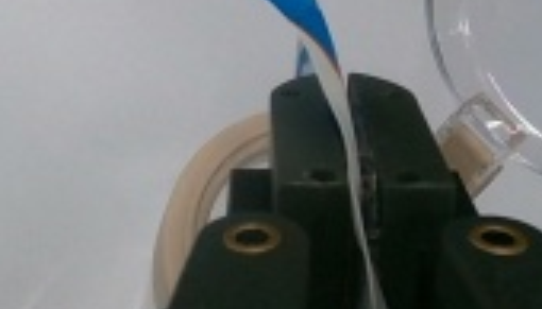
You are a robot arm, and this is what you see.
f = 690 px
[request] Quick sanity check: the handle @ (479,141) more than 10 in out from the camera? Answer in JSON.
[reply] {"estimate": false}
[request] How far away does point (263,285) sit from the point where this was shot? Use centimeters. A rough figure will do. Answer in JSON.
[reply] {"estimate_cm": 7}
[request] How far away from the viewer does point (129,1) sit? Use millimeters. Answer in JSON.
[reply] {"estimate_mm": 307}
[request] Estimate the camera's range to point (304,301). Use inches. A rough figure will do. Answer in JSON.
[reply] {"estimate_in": 3}
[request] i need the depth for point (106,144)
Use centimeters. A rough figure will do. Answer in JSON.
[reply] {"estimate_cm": 27}
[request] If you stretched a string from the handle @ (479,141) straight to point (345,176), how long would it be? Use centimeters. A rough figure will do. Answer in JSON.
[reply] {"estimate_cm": 9}
